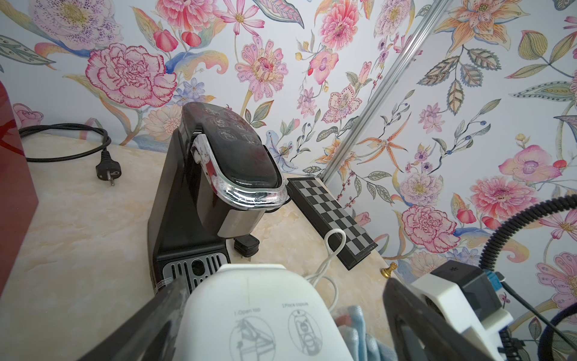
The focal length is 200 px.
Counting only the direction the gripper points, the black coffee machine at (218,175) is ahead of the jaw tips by 11.2 cm.
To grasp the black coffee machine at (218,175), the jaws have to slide left.
